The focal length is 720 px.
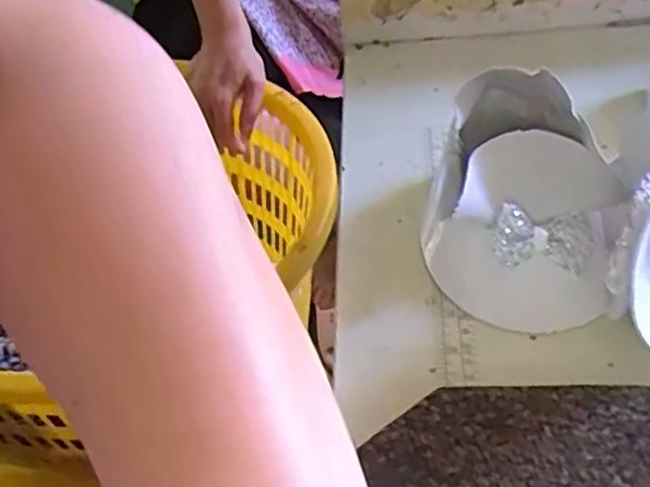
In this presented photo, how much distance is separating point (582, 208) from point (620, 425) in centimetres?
13.3

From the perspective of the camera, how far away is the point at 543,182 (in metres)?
0.41

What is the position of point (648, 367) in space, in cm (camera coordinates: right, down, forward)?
(16.7, 6.4, 37.0)

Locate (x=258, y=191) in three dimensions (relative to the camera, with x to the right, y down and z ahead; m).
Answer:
(-0.087, -0.069, 0.941)

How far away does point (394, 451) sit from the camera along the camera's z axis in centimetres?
33.6

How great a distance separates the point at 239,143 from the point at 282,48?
34.7cm

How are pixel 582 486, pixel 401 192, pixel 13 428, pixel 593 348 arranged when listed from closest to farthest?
pixel 582 486 < pixel 593 348 < pixel 401 192 < pixel 13 428

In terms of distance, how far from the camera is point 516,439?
0.33m

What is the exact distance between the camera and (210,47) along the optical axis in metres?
0.84

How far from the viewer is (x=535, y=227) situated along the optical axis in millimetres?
409

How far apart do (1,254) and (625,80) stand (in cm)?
46.9

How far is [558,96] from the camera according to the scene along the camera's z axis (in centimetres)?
41.5

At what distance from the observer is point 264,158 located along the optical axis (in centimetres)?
89.1

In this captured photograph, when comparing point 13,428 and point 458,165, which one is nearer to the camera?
point 458,165

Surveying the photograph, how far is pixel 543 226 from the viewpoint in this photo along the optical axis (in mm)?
414

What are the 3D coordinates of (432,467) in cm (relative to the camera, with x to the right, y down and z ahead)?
(4.9, 10.2, 32.8)

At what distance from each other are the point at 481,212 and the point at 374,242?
7.5 centimetres

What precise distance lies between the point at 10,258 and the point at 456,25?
50.3 cm

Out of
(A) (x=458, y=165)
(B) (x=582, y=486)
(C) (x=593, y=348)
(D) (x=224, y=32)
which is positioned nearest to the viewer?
(B) (x=582, y=486)

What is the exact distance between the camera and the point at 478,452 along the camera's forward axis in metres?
0.33

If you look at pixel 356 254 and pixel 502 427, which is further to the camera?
pixel 356 254

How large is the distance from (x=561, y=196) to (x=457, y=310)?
9.0cm

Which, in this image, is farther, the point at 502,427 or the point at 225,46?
the point at 225,46
